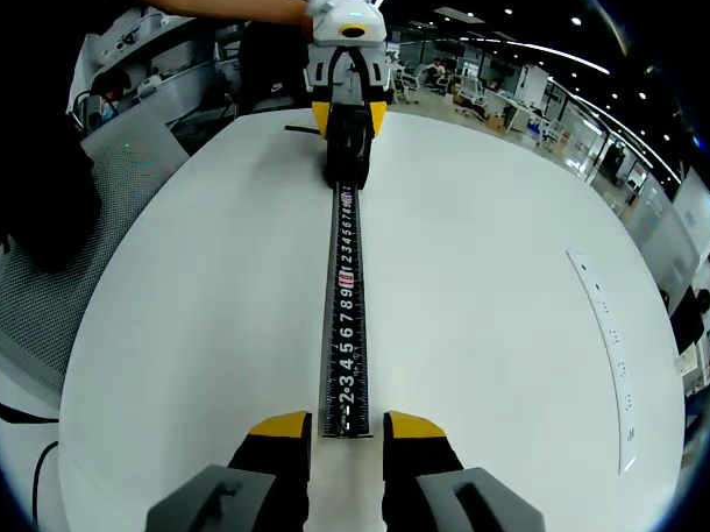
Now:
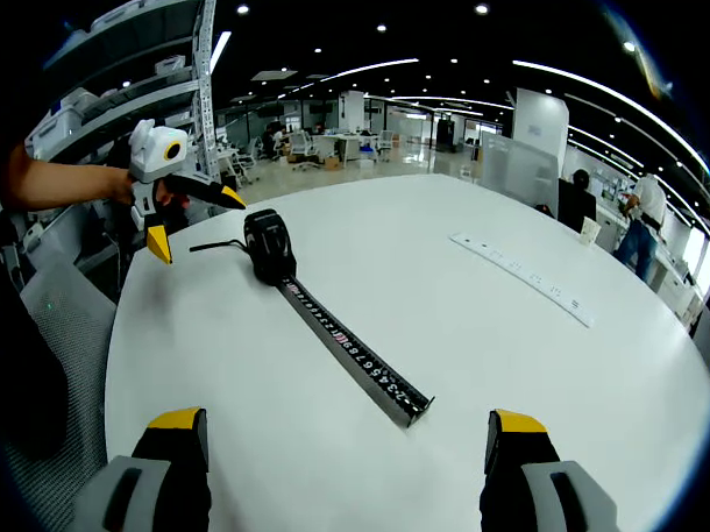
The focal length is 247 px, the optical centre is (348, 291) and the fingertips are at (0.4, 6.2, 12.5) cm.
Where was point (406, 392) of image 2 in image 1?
[355, 399]
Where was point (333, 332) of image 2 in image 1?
[344, 268]
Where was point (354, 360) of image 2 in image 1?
[335, 317]
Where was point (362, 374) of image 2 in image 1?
[328, 341]
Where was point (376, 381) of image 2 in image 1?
[334, 360]
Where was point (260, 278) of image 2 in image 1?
[323, 175]
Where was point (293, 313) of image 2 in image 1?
[328, 224]
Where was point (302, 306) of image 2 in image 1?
[338, 221]
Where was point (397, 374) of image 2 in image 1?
[365, 368]
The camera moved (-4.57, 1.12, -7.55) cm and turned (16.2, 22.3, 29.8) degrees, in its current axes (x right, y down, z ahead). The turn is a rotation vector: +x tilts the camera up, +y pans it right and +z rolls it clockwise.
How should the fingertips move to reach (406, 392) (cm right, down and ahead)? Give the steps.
Same point in image 1: (355, 399)
Lens distortion: small
Without the rotation = (355, 399) rotated by (-16.2, -22.3, -29.8) degrees = (338, 502)
Disparity in y = 502 − 392 = 110 px
Pixels from centre = 502 − 291 = 211 px
Depth = (focal length × move down − pixels from centre × move ahead) ÷ disparity = (247 × 1.12 − 211 × (-7.55)) ÷ 110 = (276.64 − (-1593.05)) ÷ 110 = 1869.69 ÷ 110 = 17.0 cm
Right of the camera ≈ 4.3 cm
Down from the camera ≈ 7.5 cm
Offset = (right, down, depth) − fingertips = (4.3, 7.5, 17.0) − (0.4, 6.2, 12.5) = (3.9, 1.3, 4.5) cm
If I closed now, would that point be between the fingertips? no
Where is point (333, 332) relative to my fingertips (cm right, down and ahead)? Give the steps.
Same point in image 1: (344, 268)
Lens distortion: small
Without the rotation = (344, 268) rotated by (-16.2, -22.3, -29.8) degrees = (252, 370)
Disparity in x = 252 − 333 = -81 px
Pixels from centre = 252 − 348 = -96 px
Depth = (focal length × move right − pixels from centre × move ahead) ÷ disparity = (247 × (-4.57) − (-96) × (-7.55)) ÷ (-81) = (-1128.79 − 724.8) ÷ (-81) = -1853.59 ÷ (-81) = 22.9 cm
Right of the camera = (x − centre x) × depth ÷ focal length = (333 − 348) × 22.9 ÷ 247 = -1.4 cm
Down from the camera = (y − centre y) × depth ÷ focal length = (332 − 291) × 22.9 ÷ 247 = 3.8 cm
Offset = (right, down, depth) − fingertips = (-1.4, 3.8, 22.9) − (0.4, 6.2, 12.5) = (-1.8, -2.4, 10.4) cm
If I closed now, would that point be between the fingertips? no
